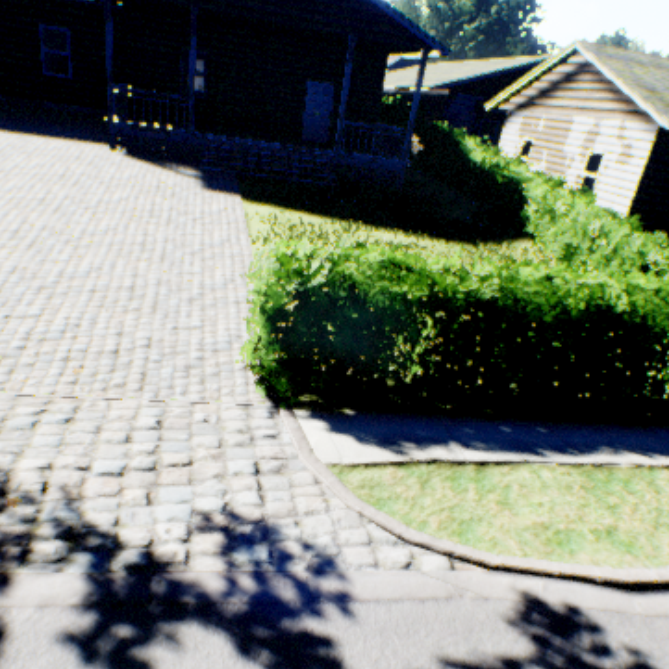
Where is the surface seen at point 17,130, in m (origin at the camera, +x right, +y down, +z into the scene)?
(-10.70, -6.65, 21.14)

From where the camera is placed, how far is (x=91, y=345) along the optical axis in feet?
28.9

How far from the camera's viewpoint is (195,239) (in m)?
13.9

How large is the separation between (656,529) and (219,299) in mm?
7911

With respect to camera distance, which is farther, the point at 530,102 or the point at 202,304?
the point at 530,102

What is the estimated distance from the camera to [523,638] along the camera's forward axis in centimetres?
472

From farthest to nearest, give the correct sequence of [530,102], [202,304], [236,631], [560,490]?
1. [530,102]
2. [202,304]
3. [560,490]
4. [236,631]

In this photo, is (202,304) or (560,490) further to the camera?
(202,304)

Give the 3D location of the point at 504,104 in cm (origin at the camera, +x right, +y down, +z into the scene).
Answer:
(753, -988, 2857)

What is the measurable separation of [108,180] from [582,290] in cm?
1363

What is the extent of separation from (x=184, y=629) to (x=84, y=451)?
277 centimetres

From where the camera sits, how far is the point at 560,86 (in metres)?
24.3

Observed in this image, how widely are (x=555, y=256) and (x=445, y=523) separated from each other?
552 inches

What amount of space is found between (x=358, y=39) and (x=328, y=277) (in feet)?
54.8

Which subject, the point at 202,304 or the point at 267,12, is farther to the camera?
the point at 267,12

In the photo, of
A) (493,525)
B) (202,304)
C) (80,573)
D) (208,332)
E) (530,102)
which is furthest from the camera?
(530,102)

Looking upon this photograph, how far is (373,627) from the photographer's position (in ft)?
15.1

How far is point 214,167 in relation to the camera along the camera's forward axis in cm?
2099

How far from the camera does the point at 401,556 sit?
5485mm

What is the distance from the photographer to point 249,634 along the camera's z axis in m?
4.33

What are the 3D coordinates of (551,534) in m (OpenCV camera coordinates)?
(2.29, 2.14, 6.06)

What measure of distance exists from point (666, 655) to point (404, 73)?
47.3m

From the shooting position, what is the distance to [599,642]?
4811 millimetres
